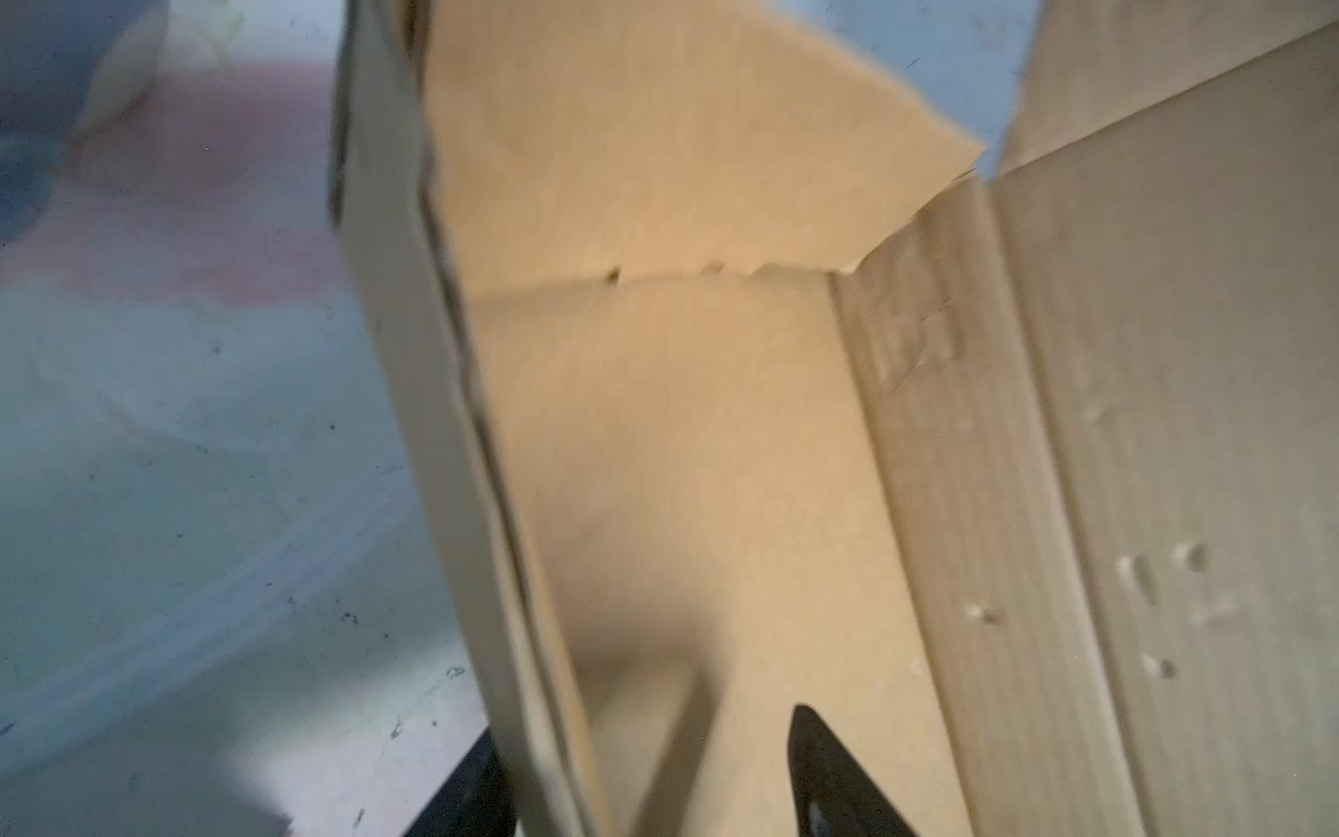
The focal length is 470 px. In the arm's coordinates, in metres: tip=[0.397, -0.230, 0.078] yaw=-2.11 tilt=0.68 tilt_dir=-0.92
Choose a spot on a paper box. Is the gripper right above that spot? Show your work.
Paper box: at (876, 437)
Where the gripper would land: (589, 654)
Error right in the image ≈ 0.097 m
Error up in the image ≈ 0.067 m
Image right, in the arm's axes = (cos(yaw), sin(yaw)) = (cos(-2.11), sin(-2.11)) = (-0.513, -0.858)
Image up, in the arm's axes = (-sin(yaw), cos(yaw)) = (0.858, -0.513)
Move = error right × image right + error up × image up = 0.097 × (-0.513, -0.858) + 0.067 × (0.858, -0.513) = (0.008, -0.118) m
Target = tip + move = (0.397, -0.230) + (0.008, -0.118) = (0.405, -0.348) m
Distance to move = √(0.008² + (-0.118)²) = 0.118 m
Lined up (within 0.02 m)? 0.118 ≥ 0.02, so no
